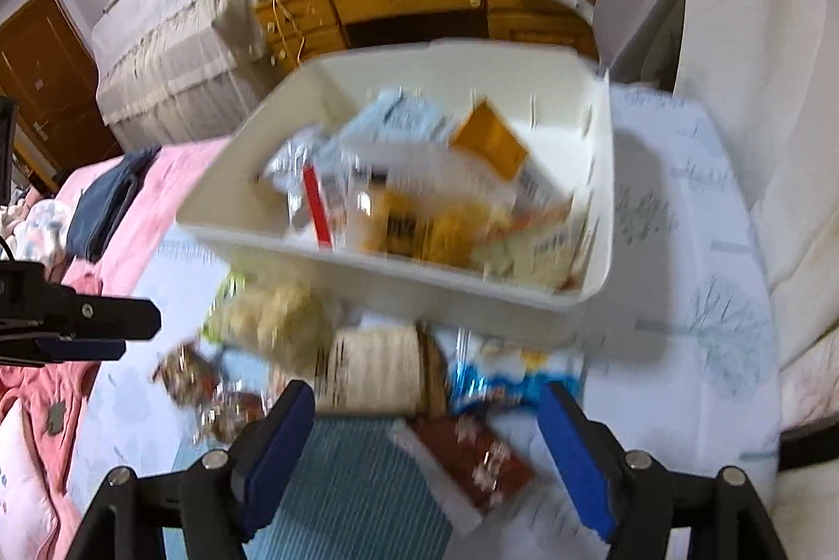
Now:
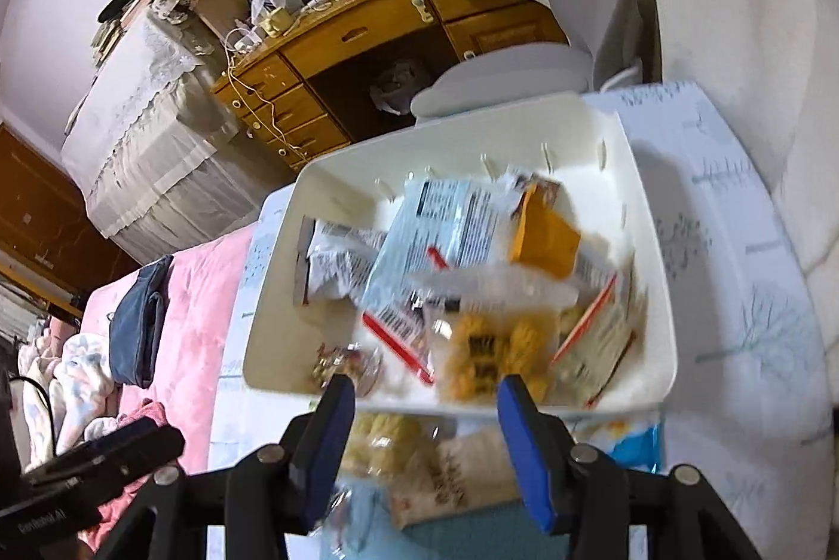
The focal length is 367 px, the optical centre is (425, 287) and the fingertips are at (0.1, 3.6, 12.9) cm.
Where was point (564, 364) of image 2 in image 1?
[490, 255]
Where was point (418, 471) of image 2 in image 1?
[305, 351]
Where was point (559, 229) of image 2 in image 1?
[504, 135]
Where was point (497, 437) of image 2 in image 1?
[399, 337]
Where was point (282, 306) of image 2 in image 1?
[237, 172]
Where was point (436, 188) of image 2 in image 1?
[411, 104]
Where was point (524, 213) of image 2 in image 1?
[472, 112]
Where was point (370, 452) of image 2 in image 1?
[263, 313]
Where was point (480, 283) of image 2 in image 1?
[412, 158]
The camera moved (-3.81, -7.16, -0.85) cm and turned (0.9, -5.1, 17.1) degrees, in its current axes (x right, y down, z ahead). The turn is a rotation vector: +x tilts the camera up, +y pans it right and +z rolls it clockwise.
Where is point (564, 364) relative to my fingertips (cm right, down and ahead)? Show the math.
In image 1: (490, 255)
Lens distortion: small
Without the rotation = (490, 255) rotated by (-0.9, 5.1, -17.1) degrees = (512, 237)
Parallax in y = 237 − 364 = -127 px
Pixels from centre = 237 − 287 = -50 px
Depth = (focal length × move down − pixels from centre × move ahead) / parallax = (367 × (-7.16) − (-50) × (-0.85)) / (-127) = (-2627.72 − 42.5) / (-127) = -2670.22 / (-127) = 21.0 cm
Right of the camera ≈ 8.5 cm
Down from the camera ≈ 4.7 cm
From the fingertips = (right, down, depth) − fingertips = (8.5, 4.7, 21.0) − (0.1, 3.6, 12.9) = (8.4, 1.1, 8.1) cm
Between the fingers? no
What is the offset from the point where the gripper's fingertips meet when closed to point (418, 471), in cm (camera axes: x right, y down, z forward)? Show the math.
In image 1: (305, 351)
Lens distortion: too large to triangulate
Estimated depth ≈ 24.6 cm
Right of the camera ≈ -0.6 cm
Down from the camera ≈ 13.5 cm
From the fingertips = (right, down, depth) − fingertips = (-0.6, 13.5, 24.6) − (0.1, 3.6, 12.9) = (-0.7, 9.9, 11.7) cm
Between the fingers? no
